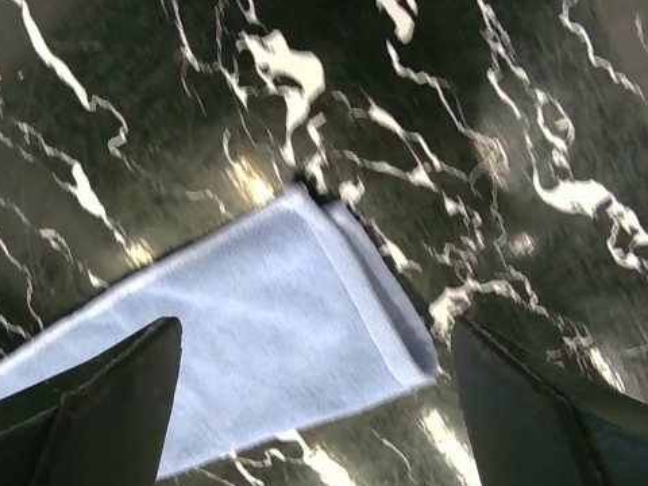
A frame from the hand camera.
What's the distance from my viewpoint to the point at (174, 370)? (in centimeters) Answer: Around 14.2cm
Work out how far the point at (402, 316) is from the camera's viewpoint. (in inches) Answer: Around 11.0in
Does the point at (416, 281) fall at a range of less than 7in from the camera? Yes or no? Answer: No
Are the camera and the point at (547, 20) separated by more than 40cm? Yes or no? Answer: No
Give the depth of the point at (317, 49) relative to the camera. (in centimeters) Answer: Around 22.7cm
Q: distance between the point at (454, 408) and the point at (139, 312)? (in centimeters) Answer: Around 19.0cm
